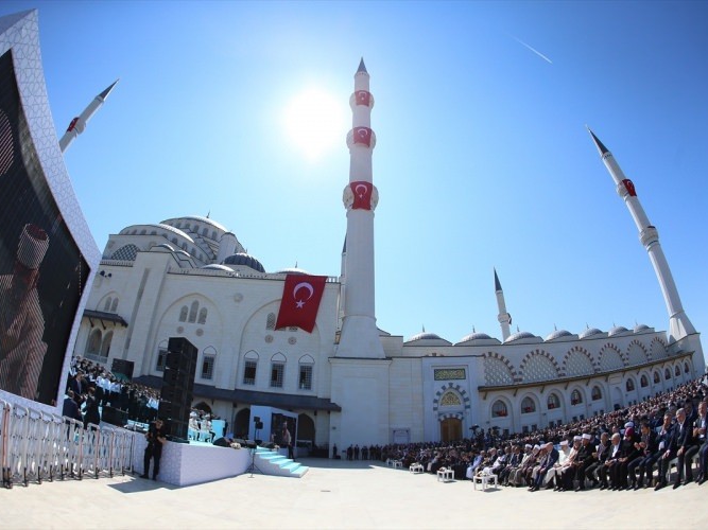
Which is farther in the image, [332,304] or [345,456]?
[332,304]

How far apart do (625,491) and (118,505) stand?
6562mm

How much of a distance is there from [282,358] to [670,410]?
2171 centimetres

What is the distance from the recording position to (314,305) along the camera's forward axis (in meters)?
27.1

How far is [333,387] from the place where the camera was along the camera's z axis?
25.0 metres

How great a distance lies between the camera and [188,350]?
8639 mm

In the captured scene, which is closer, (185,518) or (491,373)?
(185,518)

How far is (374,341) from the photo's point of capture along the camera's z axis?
2618cm

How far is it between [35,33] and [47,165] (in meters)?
1.99

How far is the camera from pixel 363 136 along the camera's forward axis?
30076mm

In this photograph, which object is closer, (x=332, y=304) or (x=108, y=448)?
(x=108, y=448)

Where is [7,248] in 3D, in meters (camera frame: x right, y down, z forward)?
(-5.23, -0.25, 6.42)

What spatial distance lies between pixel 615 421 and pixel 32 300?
16.5 metres

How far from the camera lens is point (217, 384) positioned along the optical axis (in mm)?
25756

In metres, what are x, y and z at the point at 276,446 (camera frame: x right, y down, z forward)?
(-3.15, 7.40, 17.21)

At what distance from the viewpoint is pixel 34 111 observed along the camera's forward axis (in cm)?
645

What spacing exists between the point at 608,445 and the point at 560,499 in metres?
1.64

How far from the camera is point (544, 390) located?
28322mm

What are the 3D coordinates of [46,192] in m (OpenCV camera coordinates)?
(-5.20, -1.23, 7.18)

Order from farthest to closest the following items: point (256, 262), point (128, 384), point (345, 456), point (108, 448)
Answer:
point (256, 262)
point (345, 456)
point (128, 384)
point (108, 448)

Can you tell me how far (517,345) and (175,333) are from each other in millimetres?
23389

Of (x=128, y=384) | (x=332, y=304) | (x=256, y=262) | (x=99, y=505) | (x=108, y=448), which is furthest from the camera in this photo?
(x=256, y=262)

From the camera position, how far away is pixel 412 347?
100ft
